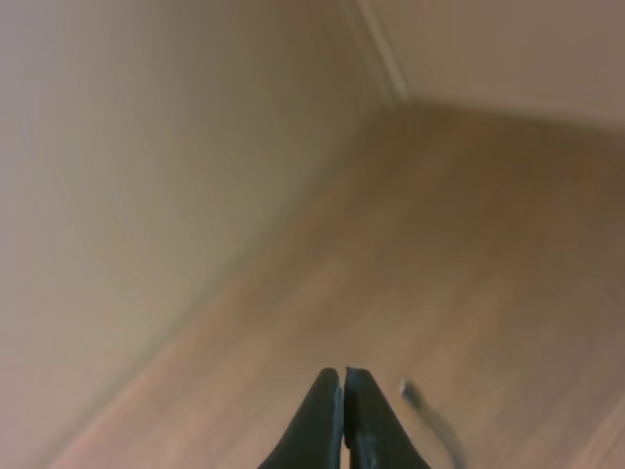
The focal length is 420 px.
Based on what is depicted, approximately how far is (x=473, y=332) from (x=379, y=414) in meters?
0.37

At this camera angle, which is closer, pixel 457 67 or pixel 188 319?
pixel 457 67

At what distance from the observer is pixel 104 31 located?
0.49 metres

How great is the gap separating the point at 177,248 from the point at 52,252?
14.9 cm

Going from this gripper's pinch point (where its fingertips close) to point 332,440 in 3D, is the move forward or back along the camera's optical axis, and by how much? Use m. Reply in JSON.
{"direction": "back", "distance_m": 0.030}

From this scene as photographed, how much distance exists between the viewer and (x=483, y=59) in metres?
0.52

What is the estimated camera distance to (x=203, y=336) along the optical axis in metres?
0.60

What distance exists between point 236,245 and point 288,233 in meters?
0.09

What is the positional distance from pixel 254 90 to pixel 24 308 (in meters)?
0.40

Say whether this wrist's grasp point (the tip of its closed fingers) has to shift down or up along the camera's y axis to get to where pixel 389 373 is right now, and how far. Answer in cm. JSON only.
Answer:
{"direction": "down", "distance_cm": 10.5}

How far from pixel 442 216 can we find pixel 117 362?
1.642ft

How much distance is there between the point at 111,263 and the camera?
1.899 feet

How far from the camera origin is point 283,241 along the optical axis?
0.64 metres

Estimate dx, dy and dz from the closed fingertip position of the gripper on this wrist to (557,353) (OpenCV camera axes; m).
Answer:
(0.205, 0.068, 0.253)

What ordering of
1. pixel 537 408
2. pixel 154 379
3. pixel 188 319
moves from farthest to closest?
pixel 188 319 > pixel 154 379 > pixel 537 408

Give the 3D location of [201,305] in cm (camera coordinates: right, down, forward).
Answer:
(-16.4, 10.6, 64.3)

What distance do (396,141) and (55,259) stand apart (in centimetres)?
48.8

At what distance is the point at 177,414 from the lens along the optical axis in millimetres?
537

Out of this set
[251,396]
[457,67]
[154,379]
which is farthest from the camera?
[154,379]

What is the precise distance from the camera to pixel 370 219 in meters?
0.57

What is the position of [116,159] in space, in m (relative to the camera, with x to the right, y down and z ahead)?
(-0.240, -0.092, 0.539)

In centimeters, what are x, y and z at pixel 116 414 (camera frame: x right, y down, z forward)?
(-26.5, 24.6, 59.4)

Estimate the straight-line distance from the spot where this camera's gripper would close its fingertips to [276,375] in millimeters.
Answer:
420

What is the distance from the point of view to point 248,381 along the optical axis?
510 millimetres

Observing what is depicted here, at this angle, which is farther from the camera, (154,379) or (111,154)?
(154,379)

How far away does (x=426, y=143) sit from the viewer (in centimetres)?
60.1

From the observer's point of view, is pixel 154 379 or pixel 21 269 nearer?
pixel 21 269
